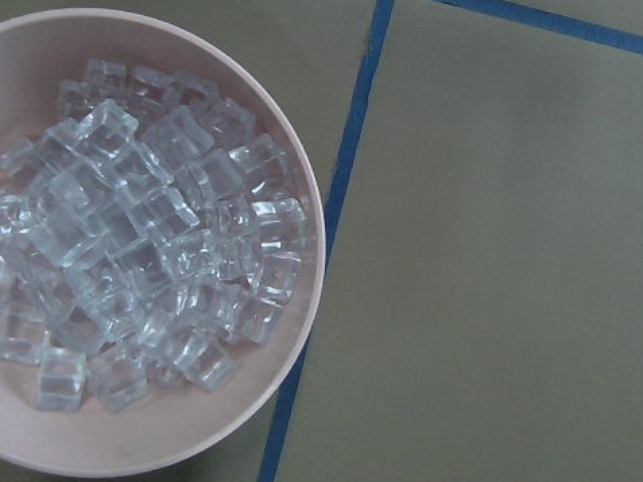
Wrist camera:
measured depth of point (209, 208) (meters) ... 0.313
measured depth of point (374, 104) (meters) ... 0.357
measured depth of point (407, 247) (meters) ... 0.365
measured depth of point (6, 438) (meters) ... 0.292
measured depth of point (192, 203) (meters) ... 0.312
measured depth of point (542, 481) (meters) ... 0.377
